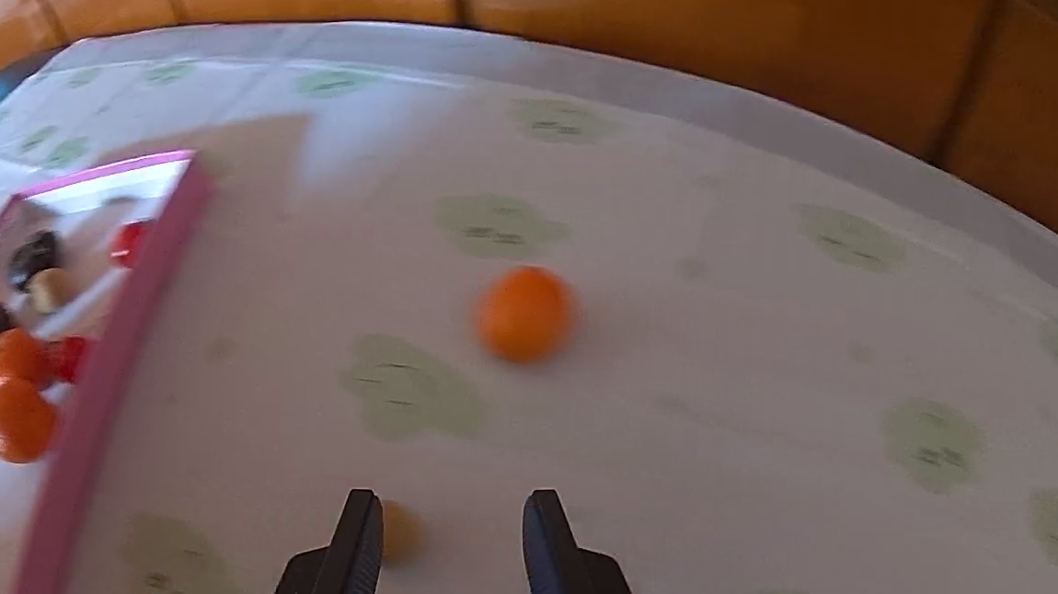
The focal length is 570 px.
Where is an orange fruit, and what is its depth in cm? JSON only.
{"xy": [523, 314], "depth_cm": 21.7}
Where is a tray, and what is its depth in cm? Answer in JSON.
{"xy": [97, 411], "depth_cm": 22.7}
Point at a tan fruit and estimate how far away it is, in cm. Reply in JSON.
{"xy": [400, 530], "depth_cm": 20.0}
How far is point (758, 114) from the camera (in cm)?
30.1
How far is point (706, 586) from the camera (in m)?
0.176
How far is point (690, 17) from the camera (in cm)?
31.5
